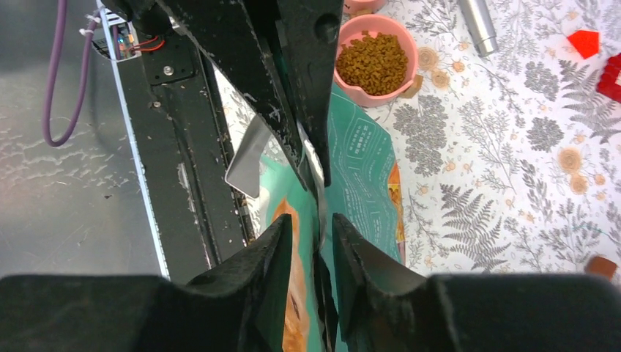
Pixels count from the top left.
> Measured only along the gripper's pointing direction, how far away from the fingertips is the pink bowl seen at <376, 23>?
396 mm
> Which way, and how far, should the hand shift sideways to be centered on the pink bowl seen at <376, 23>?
right 93 mm
